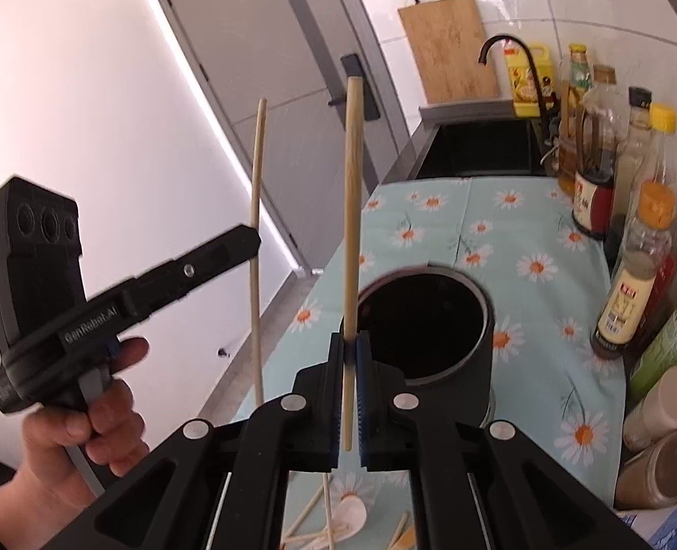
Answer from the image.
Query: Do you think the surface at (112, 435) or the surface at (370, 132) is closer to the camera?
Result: The surface at (112, 435).
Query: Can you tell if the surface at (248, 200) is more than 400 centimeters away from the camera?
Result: Nope.
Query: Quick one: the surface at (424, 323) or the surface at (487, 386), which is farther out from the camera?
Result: The surface at (424, 323).
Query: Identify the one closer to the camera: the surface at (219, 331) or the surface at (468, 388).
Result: The surface at (468, 388).
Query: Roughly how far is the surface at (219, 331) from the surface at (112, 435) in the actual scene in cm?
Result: Roughly 159.1 centimeters.
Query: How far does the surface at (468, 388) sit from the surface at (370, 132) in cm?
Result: Roughly 116.6 centimeters.
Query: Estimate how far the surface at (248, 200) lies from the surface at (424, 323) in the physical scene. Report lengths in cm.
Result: Roughly 160.8 centimeters.
